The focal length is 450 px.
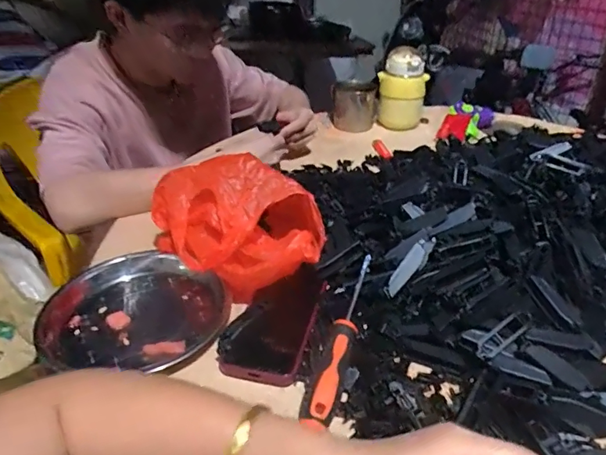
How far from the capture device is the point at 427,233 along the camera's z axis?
1.725ft

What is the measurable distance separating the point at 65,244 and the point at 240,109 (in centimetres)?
47.2

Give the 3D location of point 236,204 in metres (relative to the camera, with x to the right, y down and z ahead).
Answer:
(-0.072, -0.025, 0.501)

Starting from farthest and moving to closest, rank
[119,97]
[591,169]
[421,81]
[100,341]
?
[421,81]
[119,97]
[591,169]
[100,341]

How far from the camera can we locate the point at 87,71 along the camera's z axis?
728mm

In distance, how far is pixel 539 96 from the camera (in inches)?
91.99

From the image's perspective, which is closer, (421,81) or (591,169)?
(591,169)

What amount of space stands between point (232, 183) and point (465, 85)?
2148mm

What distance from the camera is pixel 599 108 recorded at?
2.30 m

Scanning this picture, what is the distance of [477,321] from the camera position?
448mm

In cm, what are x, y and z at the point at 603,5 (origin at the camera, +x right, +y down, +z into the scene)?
(150.4, -111.1, 212.1)

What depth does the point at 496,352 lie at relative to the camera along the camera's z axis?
1.352ft

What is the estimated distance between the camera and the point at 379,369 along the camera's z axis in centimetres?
43.8

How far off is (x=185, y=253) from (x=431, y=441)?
32.8 centimetres

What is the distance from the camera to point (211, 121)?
1.00 meters

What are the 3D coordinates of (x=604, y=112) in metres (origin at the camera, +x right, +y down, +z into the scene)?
(1.621, -0.621, 2.276)

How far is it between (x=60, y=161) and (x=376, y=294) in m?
0.52

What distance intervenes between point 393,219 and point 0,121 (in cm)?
92.1

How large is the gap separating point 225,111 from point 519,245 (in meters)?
0.69

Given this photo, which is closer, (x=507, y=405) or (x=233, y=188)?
(x=507, y=405)

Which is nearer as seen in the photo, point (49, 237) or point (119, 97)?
point (119, 97)

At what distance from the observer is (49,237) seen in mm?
972

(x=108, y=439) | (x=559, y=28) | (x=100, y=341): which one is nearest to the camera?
(x=108, y=439)
